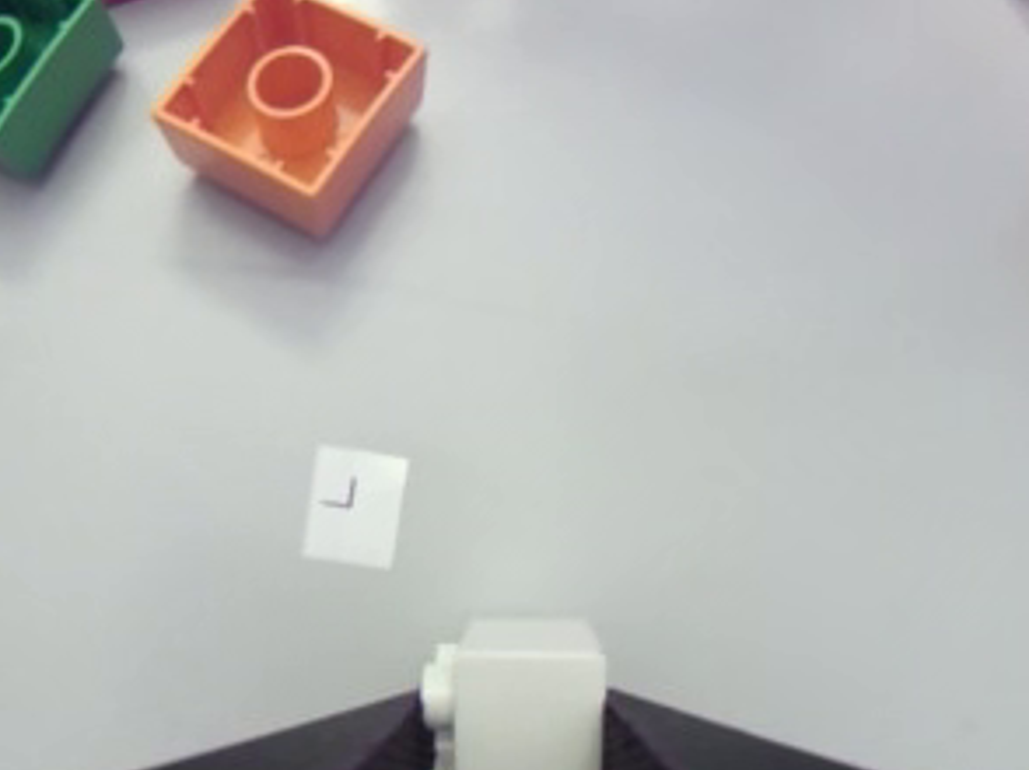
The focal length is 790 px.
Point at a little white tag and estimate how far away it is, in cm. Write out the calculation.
Location: (351, 505)
Opposite edges: (346, 565), (364, 448)
Span in the image = √((364 − 346)² + (565 − 448)²) = 118 px
True span ≈ 2.0 cm
Distance = focal length × true span ÷ span in the image = 790 × 2.0 ÷ 118 = 13.4 cm
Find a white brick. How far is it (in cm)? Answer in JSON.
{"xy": [533, 726], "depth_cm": 9.2}
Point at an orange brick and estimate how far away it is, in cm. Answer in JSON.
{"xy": [292, 103], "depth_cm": 11.6}
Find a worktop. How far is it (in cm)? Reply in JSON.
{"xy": [824, 453], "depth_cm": 14.1}
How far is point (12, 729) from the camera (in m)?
0.118
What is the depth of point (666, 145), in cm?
13.7
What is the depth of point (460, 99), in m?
0.132
